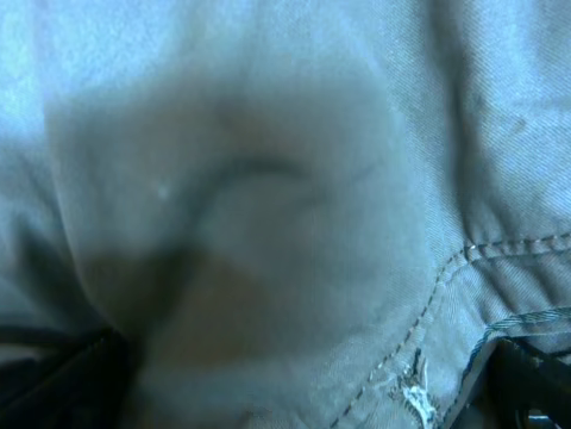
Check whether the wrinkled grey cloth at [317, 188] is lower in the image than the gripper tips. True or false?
False
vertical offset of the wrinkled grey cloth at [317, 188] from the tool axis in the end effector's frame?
0.038 meters up
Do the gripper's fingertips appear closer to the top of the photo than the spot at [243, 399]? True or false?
True
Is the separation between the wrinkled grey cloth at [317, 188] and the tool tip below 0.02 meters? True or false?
False
